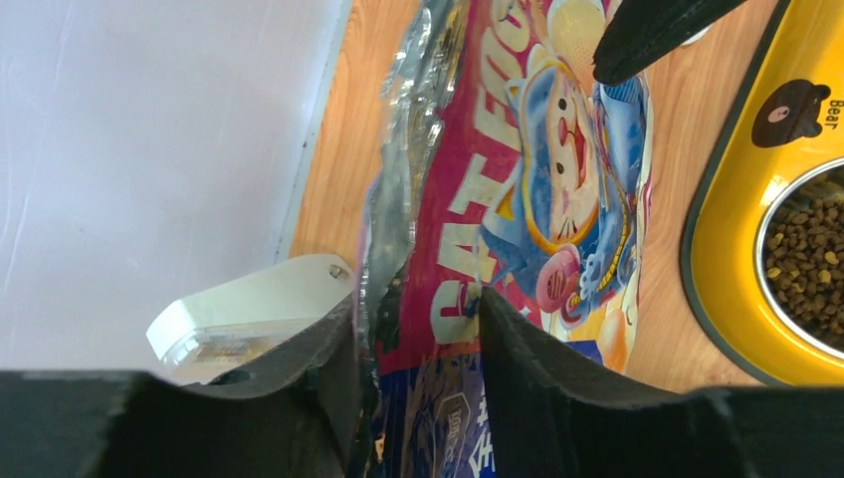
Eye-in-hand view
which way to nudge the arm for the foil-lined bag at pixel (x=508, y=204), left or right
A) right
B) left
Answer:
A) right
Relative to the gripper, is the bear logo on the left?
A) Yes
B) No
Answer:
B) No
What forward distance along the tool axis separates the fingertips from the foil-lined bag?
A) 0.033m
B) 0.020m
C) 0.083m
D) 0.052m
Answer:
B) 0.020m
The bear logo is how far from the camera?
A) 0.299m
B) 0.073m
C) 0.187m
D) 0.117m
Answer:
A) 0.299m
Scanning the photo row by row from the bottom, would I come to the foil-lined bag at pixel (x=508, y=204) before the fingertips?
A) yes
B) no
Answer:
B) no
